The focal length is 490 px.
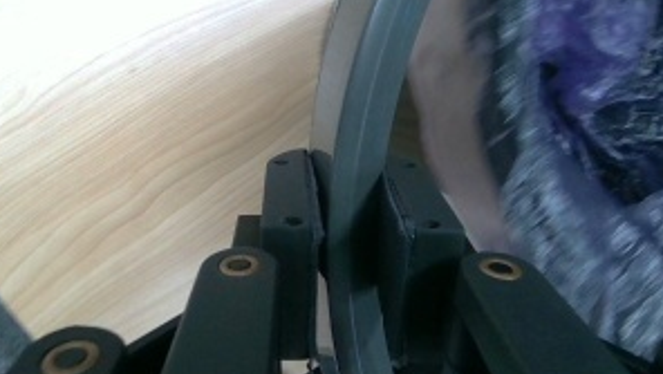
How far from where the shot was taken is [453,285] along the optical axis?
0.269 feet

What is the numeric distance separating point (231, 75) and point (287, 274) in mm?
328

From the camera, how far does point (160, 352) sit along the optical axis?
2.71 inches

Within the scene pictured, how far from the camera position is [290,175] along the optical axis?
10.1 cm

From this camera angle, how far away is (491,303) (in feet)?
0.23

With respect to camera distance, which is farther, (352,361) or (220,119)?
(220,119)

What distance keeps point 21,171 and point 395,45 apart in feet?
1.19

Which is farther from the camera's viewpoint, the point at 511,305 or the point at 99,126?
the point at 99,126

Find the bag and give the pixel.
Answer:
(655,75)

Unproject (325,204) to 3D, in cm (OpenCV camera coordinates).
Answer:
(-0.1, 0.3, 9.6)

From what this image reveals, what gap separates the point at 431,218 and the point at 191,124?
0.33 meters

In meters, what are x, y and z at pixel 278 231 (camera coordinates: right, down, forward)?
(-0.009, 0.007, 0.081)

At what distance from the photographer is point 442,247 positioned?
80mm

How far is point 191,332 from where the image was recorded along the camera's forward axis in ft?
0.20

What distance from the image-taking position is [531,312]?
67 millimetres

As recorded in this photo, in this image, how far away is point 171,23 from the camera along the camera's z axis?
0.36 m

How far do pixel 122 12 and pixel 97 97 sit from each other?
67 millimetres

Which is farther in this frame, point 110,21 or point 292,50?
point 292,50
